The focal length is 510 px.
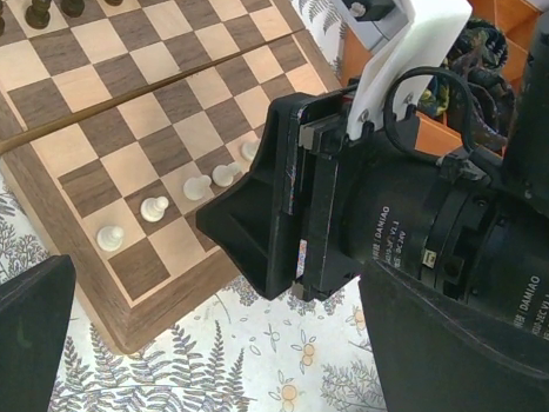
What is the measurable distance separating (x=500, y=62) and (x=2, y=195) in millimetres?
490

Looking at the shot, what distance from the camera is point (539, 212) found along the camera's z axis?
18.7cm

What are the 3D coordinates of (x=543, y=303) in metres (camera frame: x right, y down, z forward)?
(0.091, 0.033, 0.181)

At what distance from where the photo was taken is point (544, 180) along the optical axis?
0.161 meters

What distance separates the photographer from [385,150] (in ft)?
0.755

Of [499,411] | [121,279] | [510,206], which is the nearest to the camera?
[499,411]

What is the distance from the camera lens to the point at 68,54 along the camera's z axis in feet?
1.079

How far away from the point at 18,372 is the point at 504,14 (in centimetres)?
70.3

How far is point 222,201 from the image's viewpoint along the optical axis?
0.279 m

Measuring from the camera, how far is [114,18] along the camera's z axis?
0.356 m

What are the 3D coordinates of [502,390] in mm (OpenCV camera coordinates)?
(34, 28, 79)

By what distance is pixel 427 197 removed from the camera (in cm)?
20.7

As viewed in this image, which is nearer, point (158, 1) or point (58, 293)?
point (58, 293)

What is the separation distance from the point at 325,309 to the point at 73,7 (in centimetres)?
29.4

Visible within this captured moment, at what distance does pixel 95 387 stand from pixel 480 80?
1.503 feet

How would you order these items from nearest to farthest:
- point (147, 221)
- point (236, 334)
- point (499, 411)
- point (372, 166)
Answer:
point (499, 411)
point (372, 166)
point (147, 221)
point (236, 334)

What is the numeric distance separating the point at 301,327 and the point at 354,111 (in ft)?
0.757

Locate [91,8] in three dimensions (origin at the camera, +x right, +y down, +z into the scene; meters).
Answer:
(-0.131, -0.140, 0.348)

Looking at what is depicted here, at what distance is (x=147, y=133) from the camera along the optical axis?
344mm

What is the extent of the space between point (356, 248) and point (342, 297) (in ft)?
0.684

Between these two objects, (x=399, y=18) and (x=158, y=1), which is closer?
(x=399, y=18)

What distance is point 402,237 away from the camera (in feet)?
0.685

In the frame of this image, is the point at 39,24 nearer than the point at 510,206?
No
